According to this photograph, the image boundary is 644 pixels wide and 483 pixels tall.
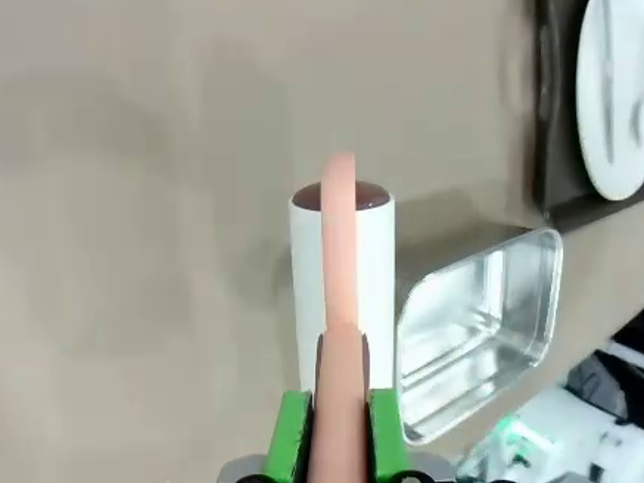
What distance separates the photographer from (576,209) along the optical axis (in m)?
0.495

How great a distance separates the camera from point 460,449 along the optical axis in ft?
1.612

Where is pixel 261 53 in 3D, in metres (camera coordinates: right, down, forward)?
(-0.032, -0.101, 0.274)

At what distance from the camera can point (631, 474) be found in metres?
0.669

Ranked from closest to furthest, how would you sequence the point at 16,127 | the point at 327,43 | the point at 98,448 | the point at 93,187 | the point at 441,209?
the point at 16,127, the point at 93,187, the point at 98,448, the point at 327,43, the point at 441,209

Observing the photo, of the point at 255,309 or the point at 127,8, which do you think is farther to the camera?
the point at 255,309

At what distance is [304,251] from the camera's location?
0.199 metres

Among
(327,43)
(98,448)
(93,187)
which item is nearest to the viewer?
(93,187)

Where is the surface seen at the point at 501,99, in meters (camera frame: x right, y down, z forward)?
(0.143, -0.116, 0.404)

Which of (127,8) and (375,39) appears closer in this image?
(127,8)

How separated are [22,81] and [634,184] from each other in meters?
0.604

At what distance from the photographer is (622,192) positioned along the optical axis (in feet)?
1.754

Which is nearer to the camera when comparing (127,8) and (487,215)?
(127,8)

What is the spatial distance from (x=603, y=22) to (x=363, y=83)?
301 millimetres

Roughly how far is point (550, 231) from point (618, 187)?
0.698ft

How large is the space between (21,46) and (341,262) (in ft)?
0.561

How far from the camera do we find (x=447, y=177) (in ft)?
1.259

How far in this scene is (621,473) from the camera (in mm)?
680

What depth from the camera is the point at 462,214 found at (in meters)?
0.404

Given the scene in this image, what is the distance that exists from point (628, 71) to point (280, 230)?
45.4cm

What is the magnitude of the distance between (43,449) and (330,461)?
0.205m

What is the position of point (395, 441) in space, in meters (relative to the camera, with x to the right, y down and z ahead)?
(0.018, 0.047, 0.120)

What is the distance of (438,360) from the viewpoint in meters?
0.421
